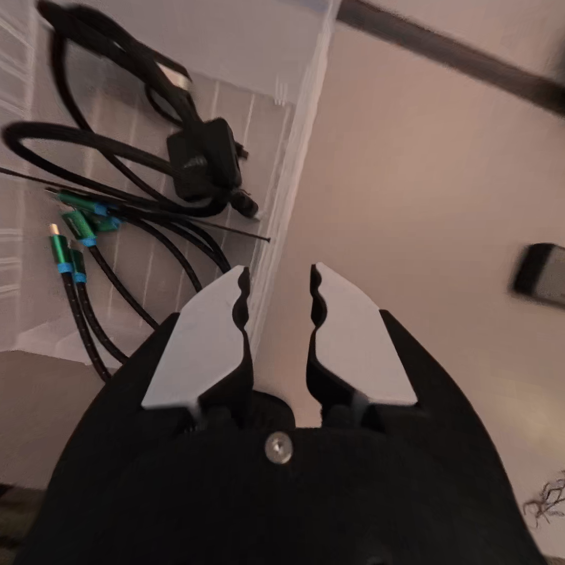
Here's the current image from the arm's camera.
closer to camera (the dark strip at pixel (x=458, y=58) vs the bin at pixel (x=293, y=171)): The bin.
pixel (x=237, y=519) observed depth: 41 mm.
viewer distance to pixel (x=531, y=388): 312 mm.
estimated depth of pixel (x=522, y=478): 359 mm.
